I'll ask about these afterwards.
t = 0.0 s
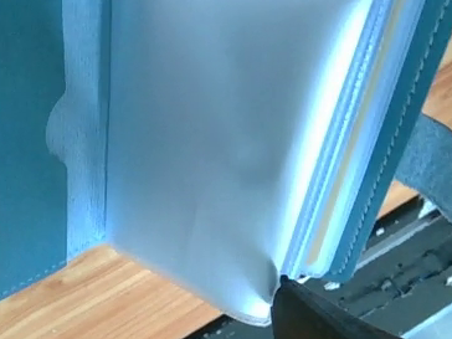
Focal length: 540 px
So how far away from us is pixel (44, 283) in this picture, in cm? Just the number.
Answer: 18
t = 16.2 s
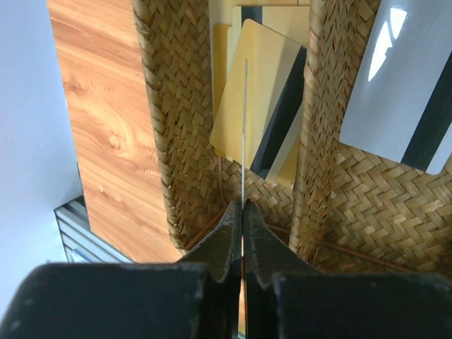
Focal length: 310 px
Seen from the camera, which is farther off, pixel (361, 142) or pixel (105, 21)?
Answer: pixel (105, 21)
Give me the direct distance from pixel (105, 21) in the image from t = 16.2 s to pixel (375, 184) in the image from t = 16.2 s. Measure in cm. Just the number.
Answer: 22
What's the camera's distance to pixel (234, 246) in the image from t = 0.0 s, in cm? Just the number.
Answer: 15
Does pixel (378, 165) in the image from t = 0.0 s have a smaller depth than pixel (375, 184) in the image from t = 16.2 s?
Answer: Yes.
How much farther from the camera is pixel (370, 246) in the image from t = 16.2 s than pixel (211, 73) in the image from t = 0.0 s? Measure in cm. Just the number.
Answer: 6
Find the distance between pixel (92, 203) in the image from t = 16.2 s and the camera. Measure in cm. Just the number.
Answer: 38
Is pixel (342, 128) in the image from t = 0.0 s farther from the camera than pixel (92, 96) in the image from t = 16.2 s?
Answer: No.
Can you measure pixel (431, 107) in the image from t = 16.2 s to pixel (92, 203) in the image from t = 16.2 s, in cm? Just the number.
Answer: 36
